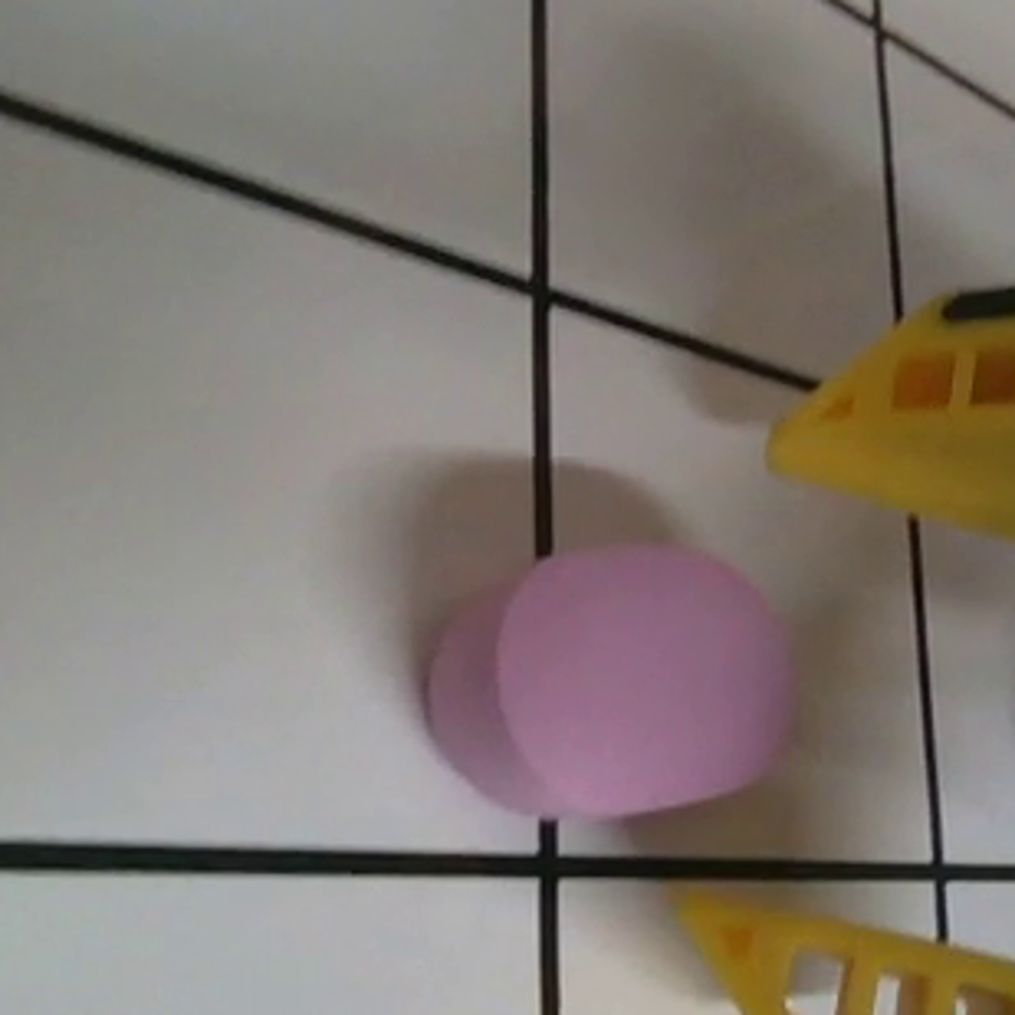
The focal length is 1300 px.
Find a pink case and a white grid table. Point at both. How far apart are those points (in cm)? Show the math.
Pink case: pixel (602, 678), depth ≈ 19.1 cm
White grid table: pixel (182, 468), depth ≈ 18.1 cm
Gap in the image plane ≈ 6.5 cm
Depth gap = 19.1 − 18.1 = 1.0 cm
Distance = √(gap in the image plane² + depth gap²) = √(6.5² + 1.0²) = 6.6 cm
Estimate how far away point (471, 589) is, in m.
0.21
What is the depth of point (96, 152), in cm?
18.1
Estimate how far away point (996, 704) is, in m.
0.29
